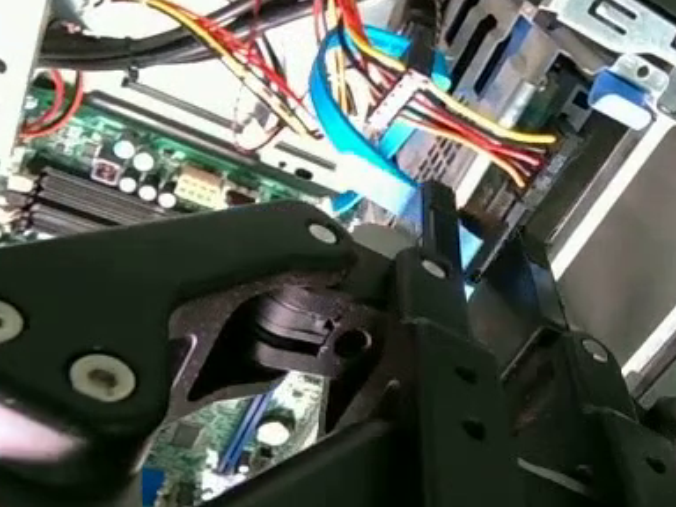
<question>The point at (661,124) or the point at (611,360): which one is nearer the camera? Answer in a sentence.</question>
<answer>From the camera's viewpoint, the closer of the point at (661,124) and the point at (611,360) is the point at (611,360).</answer>
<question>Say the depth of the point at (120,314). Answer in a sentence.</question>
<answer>Seen from the camera, the point at (120,314) lies at a depth of 8.0 cm.</answer>
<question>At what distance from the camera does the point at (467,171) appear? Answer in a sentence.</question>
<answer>The point at (467,171) lies at roughly 20.6 cm from the camera.</answer>
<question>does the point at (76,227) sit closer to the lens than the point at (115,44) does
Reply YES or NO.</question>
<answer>NO.</answer>
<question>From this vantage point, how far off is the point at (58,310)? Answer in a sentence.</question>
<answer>The point at (58,310) has a depth from the camera of 7.7 cm.</answer>
